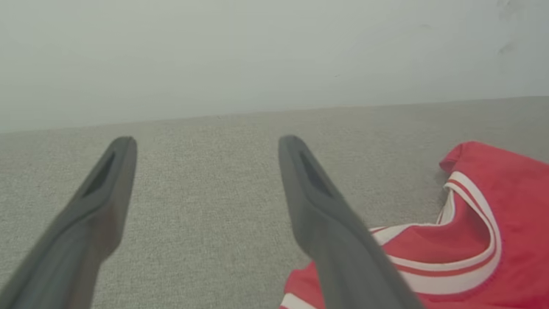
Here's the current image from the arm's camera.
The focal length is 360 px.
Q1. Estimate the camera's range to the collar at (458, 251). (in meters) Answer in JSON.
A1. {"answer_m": 0.268}

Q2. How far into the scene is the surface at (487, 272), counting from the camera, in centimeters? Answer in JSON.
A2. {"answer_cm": 26.0}

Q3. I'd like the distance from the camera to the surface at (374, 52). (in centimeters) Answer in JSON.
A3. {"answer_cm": 70.8}

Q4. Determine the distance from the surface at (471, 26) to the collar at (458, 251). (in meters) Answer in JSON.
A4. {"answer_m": 0.624}

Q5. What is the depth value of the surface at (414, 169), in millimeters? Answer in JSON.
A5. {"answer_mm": 383}

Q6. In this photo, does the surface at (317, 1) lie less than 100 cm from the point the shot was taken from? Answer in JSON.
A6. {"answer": true}

